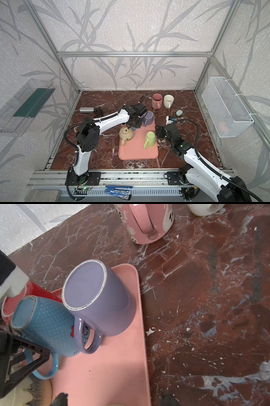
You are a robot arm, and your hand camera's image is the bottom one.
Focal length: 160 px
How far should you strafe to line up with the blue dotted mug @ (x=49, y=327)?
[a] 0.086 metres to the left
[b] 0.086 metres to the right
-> [a] 0.086 metres to the left
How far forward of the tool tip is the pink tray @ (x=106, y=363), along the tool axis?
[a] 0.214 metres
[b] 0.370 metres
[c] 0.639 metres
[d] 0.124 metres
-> [d] 0.124 metres
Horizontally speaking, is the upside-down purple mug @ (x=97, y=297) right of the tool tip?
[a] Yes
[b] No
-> [b] No
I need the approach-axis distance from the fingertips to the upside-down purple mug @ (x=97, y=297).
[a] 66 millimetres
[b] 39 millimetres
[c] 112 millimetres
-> [c] 112 millimetres
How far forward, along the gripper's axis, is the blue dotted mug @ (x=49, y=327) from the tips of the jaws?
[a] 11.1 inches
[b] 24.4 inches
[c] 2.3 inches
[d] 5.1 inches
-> [d] 5.1 inches
